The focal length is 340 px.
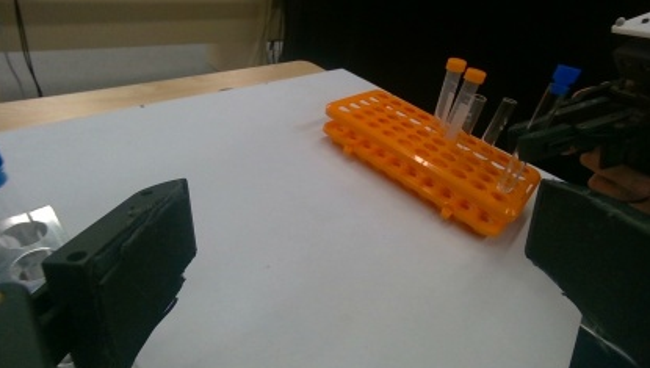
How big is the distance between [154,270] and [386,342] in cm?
21.2

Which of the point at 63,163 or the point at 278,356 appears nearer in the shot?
the point at 278,356

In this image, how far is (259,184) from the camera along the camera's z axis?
35.1cm

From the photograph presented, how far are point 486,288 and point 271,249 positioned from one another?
0.193 m

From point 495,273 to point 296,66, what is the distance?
21.38 inches

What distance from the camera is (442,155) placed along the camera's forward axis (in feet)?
1.256

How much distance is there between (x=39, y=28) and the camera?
47.51 inches

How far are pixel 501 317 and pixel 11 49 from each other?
1.647 meters

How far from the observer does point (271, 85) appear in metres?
0.549

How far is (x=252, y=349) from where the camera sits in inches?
8.61

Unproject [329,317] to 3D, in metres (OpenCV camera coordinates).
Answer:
(0.003, 0.098, 0.249)

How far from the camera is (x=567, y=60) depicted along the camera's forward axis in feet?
2.754

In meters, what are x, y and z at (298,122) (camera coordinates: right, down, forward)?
(-0.037, -0.085, 0.471)

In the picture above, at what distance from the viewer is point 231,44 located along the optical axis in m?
1.749

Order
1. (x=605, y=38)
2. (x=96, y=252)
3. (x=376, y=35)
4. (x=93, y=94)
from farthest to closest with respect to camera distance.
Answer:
(x=376, y=35) → (x=605, y=38) → (x=93, y=94) → (x=96, y=252)

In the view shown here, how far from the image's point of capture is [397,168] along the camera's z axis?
0.390 metres

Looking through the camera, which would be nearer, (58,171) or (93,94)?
(58,171)

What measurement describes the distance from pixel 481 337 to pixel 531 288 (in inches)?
3.51

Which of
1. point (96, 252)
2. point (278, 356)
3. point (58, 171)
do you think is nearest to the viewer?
point (96, 252)

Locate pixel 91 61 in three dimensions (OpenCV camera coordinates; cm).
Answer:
(-126.7, -66.4, 182.7)

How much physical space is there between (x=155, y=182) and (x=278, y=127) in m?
0.177

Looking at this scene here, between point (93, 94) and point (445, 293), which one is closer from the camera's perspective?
point (445, 293)

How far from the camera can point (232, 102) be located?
47.8 cm
